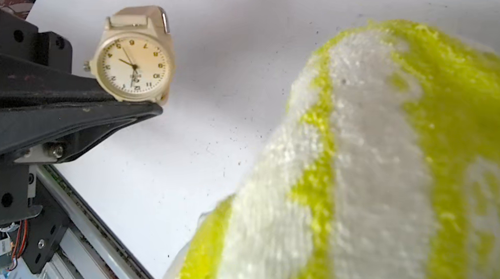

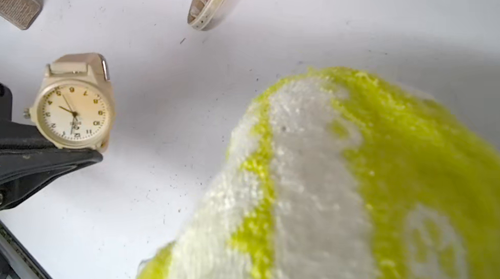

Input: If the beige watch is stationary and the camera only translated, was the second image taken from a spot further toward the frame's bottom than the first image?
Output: no
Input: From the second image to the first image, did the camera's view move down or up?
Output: down
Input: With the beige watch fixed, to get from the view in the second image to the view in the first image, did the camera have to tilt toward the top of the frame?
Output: no
